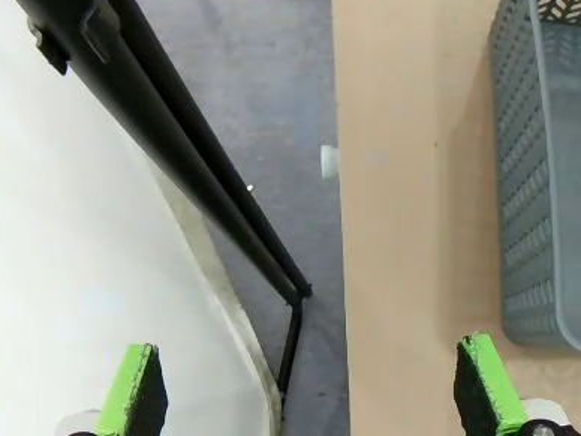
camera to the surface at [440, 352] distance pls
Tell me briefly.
About 0.372m from the camera.

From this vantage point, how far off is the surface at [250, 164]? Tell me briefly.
Estimated at 1.365m.

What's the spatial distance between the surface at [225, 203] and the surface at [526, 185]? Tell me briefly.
Around 0.226m, point to point.

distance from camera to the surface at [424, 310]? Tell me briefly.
0.380m.

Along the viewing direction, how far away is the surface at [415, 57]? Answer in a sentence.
The camera is 0.432m from the surface at [415, 57].

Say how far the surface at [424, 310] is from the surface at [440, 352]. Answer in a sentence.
I get 0.033m.

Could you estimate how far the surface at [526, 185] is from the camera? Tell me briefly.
0.322m or so.

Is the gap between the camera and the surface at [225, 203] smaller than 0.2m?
no

